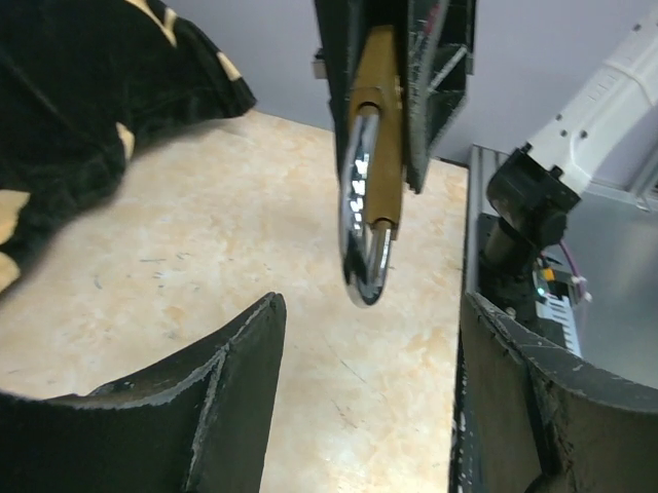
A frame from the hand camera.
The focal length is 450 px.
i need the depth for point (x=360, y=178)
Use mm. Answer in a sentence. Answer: The distance from the camera to point (x=360, y=178) is 121 millimeters.
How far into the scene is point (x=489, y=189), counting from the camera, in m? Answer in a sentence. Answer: From the viewpoint of this photo, point (x=489, y=189) is 0.475 meters away.
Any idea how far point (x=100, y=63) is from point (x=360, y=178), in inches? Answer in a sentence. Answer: distance from point (x=100, y=63) to point (x=360, y=178) is roughly 19.8 inches
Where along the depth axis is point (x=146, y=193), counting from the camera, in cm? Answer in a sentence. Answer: Seen from the camera, point (x=146, y=193) lies at a depth of 56.4 centimeters.
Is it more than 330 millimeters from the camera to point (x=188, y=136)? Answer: Yes
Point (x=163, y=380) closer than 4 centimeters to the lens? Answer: No
